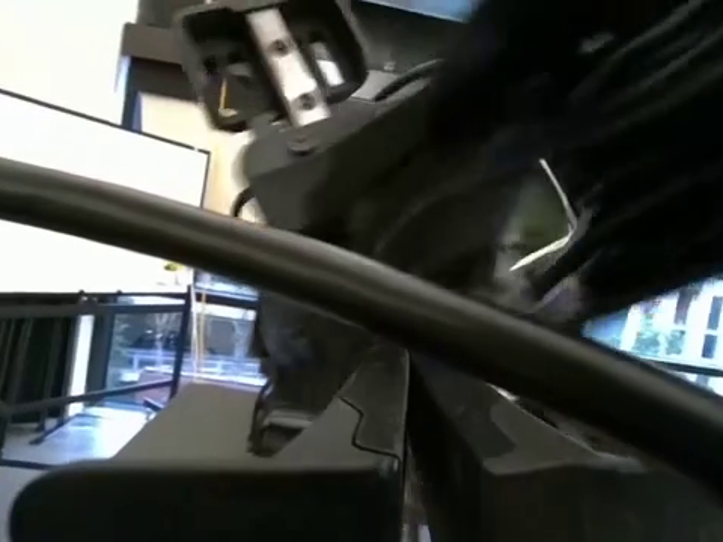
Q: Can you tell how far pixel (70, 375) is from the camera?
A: Around 269.3 cm
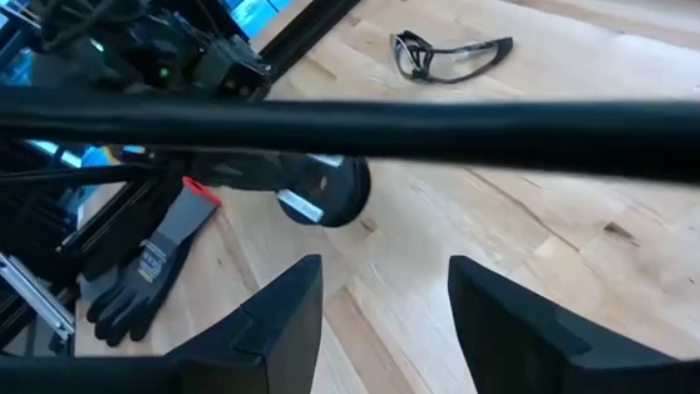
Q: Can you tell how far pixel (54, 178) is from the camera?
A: Around 53.8 cm
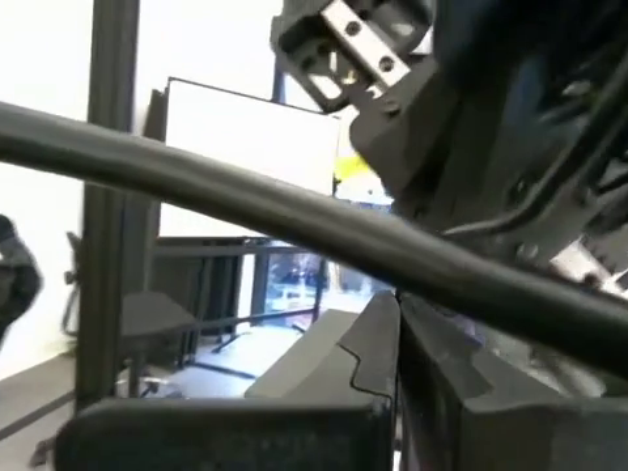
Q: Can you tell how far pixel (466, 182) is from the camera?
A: Around 10.4 cm
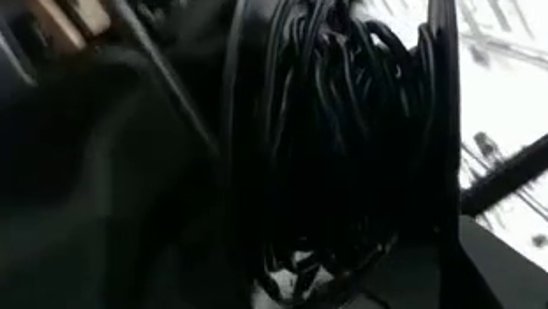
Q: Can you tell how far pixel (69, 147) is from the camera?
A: Around 12.7 cm
